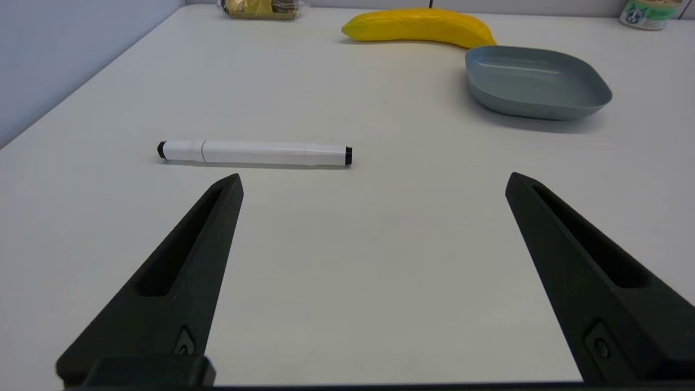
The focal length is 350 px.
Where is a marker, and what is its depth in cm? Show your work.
Location: (206, 151)
Edges: (157, 150), (351, 155)
Span in the image = sqrt((351 - 157)^2 + (155 - 150)^2) = 194 px
Actual span: about 15.6 cm
Distance from the camera = focal length * actual span / span in the image = 350 * 15.6 / 194 = 28.1 cm
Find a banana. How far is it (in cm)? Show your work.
Location: (435, 25)
Edges: (349, 21), (490, 31)
Span in the image = sqrt((490 - 349)^2 + (31 - 21)^2) = 141 px
Actual span: about 17.9 cm
Distance from the camera = focal length * actual span / span in the image = 350 * 17.9 / 141 = 44.4 cm
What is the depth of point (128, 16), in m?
0.451
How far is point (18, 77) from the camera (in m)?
0.315
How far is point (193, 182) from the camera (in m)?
0.270
